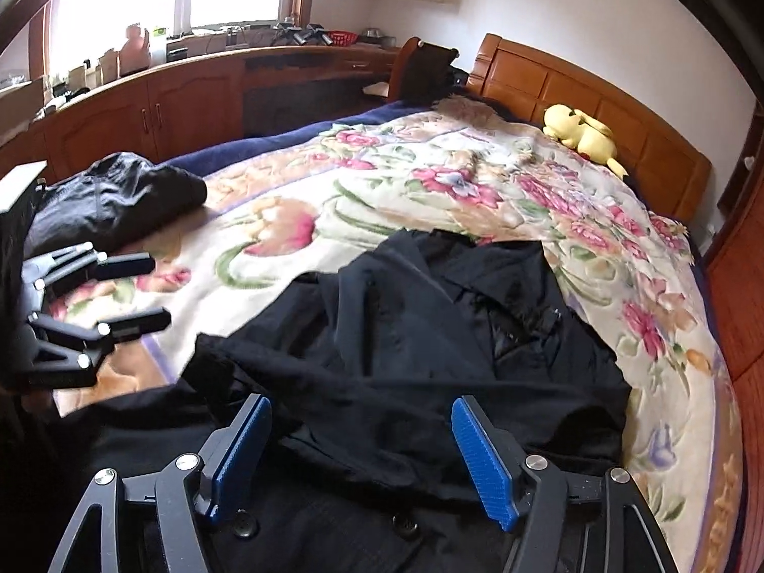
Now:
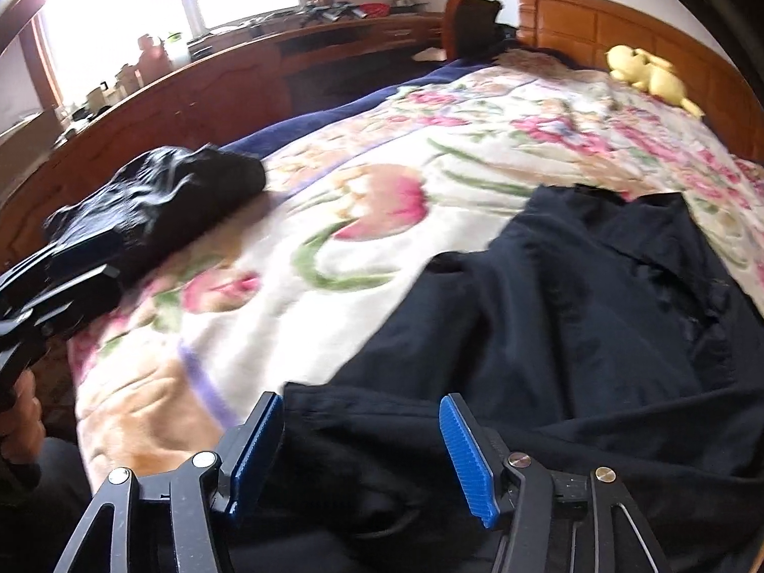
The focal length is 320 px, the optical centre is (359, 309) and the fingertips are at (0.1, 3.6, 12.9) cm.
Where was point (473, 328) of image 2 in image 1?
[314, 319]
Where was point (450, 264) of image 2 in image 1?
[311, 279]
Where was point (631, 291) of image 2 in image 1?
[446, 309]
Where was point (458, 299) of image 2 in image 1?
[310, 300]
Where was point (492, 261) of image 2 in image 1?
[336, 280]
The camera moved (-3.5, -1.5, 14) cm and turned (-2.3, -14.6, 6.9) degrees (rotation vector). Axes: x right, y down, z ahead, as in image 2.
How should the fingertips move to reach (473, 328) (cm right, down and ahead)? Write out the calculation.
Match in image 1: (314, 319)
Lens distortion: too large to triangulate
Depth ≈ 19.0 cm
Right of the camera ≈ 7.1 cm
Down from the camera ≈ 1.2 cm
From the fingertips = (right, down, depth) − fingertips = (7.1, 1.2, 19.0) − (0.1, 3.6, 12.9) = (7.0, -2.4, 6.1) cm
Would the fingertips close on that exact spot? no
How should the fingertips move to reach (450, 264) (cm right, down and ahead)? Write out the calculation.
Match in image 1: (311, 279)
Lens distortion: too large to triangulate
Depth ≈ 22.4 cm
Right of the camera ≈ 6.6 cm
Down from the camera ≈ -3.2 cm
From the fingertips = (right, down, depth) − fingertips = (6.6, -3.2, 22.4) − (0.1, 3.6, 12.9) = (6.5, -6.8, 9.5) cm
Would the fingertips close on that exact spot? no
